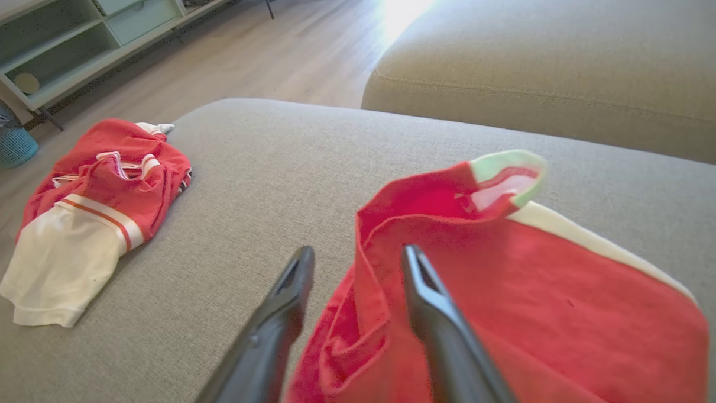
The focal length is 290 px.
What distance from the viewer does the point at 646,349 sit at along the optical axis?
133 mm

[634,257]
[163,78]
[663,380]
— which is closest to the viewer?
[663,380]

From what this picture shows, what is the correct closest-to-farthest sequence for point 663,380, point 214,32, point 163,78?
point 663,380 < point 163,78 < point 214,32

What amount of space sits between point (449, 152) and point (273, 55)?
5.320 feet

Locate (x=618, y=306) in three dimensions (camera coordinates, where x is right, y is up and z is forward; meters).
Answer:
(0.139, -0.056, 0.150)

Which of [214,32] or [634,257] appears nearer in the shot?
[634,257]

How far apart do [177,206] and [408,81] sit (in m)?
0.384

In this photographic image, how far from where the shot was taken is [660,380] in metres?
0.123

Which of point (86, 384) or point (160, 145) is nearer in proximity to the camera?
point (86, 384)

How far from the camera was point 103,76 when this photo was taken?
75.78 inches

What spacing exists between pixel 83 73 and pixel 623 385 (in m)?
2.345

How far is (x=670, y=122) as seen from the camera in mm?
343

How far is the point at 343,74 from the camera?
130.5cm

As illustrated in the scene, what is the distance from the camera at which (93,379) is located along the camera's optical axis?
18.0cm

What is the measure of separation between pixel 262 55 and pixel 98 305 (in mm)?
1696

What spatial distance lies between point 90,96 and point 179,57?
1.974 feet

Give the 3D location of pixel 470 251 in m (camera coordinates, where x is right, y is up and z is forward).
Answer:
(0.070, -0.031, 0.181)

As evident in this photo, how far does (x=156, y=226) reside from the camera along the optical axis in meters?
0.255

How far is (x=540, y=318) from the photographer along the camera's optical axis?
15.4 centimetres

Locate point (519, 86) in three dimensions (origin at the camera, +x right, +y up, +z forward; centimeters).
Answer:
(21.9, 15.5, 41.1)

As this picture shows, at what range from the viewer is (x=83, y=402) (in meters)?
0.172

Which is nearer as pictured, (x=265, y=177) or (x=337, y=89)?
(x=265, y=177)

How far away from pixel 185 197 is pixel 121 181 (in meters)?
0.054
